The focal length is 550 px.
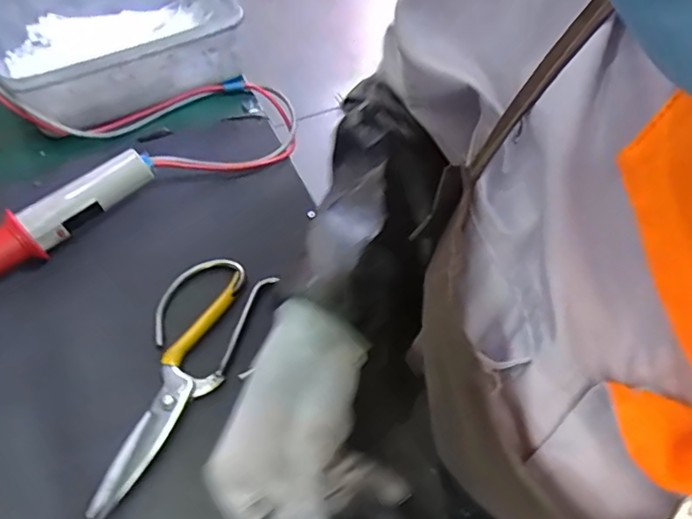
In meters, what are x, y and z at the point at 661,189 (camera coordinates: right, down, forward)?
(0.090, -0.020, 0.155)

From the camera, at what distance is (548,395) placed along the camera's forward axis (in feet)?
0.612

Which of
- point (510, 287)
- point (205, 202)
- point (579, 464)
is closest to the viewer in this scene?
point (579, 464)

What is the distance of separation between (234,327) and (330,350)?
6.03 inches

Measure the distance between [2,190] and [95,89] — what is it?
122 millimetres

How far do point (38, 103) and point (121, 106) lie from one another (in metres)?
0.069

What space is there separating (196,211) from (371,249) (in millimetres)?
236

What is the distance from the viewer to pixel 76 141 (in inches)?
21.23

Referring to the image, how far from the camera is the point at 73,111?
0.533 m

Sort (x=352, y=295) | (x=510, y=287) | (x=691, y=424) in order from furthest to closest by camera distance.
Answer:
(x=352, y=295) > (x=510, y=287) > (x=691, y=424)

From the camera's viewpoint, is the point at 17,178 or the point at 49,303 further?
the point at 17,178

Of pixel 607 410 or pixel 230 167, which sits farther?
pixel 230 167

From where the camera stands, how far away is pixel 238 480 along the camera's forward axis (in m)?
0.271

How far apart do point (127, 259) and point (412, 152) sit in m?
0.251

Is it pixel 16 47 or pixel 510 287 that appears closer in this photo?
pixel 510 287

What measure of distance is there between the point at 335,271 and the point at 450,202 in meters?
0.094

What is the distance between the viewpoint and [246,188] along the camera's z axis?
1.675 feet

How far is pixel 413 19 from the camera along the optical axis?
24.0 cm

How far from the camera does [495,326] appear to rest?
0.214 m

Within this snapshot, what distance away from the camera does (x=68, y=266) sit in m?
0.453

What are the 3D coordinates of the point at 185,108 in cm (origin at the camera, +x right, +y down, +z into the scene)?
(-15.6, -14.5, 57.5)

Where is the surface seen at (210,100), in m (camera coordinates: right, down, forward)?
(-0.133, -0.155, 0.582)

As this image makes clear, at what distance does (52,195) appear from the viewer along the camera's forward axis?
1.476ft
